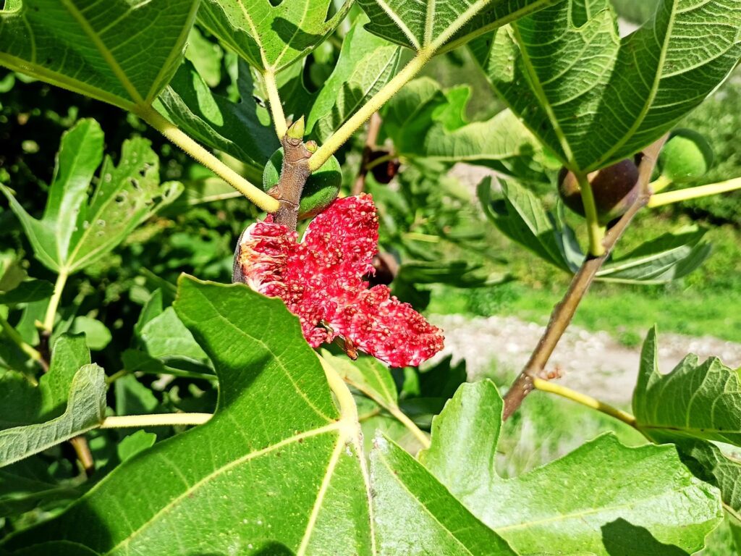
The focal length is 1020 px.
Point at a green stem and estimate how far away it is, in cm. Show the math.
Pixel: (207, 158)
Edges: (137, 107), (276, 210)
Size in pixels = sqrt((276 - 137)^2 + (210 - 107)^2) = 173 px
Physical size ≈ 6.1 cm
Distance = focal length * physical size / size in pixels = 1020 * 6.1 / 173 = 36.0 cm
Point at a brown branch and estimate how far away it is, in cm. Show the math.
Pixel: (578, 289)
Edges: (504, 419), (665, 136)
Size in pixels = sqrt((665 - 504)^2 + (419 - 136)^2) = 326 px
Physical size ≈ 15.2 cm
Distance = focal length * physical size / size in pixels = 1020 * 15.2 / 326 = 47.6 cm
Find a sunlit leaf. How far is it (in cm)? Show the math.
Pixel: (457, 137)
Edges: (384, 106), (549, 163)
Size in pixels = sqrt((549 - 384)^2 + (163 - 106)^2) = 175 px
Physical size ≈ 10.5 cm
Distance = focal length * physical size / size in pixels = 1020 * 10.5 / 175 = 61.2 cm
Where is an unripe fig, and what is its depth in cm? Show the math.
Pixel: (603, 190)
Edges: (559, 195), (637, 185)
Size in pixels = sqrt((637 - 559)^2 + (195 - 185)^2) = 79 px
Physical size ≈ 3.6 cm
Distance = focal length * physical size / size in pixels = 1020 * 3.6 / 79 = 46.5 cm
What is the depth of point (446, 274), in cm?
61.6
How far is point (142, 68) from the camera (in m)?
0.35
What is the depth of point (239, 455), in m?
0.35
